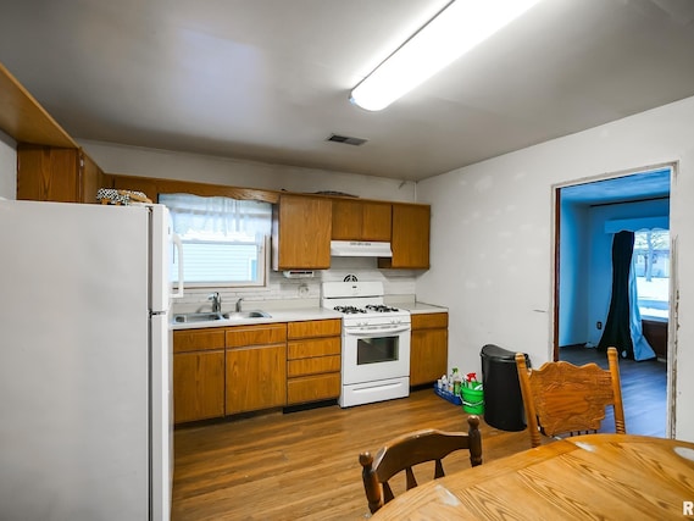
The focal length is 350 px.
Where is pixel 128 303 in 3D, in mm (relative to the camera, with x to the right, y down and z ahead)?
(-961, 188, 1551)

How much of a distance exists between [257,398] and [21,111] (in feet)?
8.43

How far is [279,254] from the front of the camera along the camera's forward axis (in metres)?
3.54

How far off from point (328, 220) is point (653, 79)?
269 centimetres

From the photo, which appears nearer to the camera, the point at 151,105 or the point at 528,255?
the point at 151,105

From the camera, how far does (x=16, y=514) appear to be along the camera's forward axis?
4.66ft

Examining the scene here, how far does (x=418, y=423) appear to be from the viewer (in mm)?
3117

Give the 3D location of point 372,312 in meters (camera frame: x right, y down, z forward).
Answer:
(0.27, 0.55, 3.64)

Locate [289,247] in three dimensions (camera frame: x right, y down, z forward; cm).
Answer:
(-58, -14, 359)

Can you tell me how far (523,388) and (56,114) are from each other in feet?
11.1

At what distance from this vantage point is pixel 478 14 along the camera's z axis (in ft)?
4.34

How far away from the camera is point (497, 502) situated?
0.95m

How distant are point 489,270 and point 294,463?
2.46 metres

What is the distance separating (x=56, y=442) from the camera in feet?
4.79

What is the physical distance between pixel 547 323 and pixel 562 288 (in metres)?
2.97

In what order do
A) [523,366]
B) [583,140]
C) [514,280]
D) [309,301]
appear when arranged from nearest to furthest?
[523,366], [583,140], [514,280], [309,301]

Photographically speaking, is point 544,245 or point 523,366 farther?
point 544,245

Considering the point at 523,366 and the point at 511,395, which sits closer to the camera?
the point at 523,366

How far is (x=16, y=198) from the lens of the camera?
6.90 ft

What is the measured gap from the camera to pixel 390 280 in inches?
177

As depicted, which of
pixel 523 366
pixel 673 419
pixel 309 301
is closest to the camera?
pixel 523 366

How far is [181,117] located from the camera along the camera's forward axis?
2.58m

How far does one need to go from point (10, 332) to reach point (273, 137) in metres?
2.17
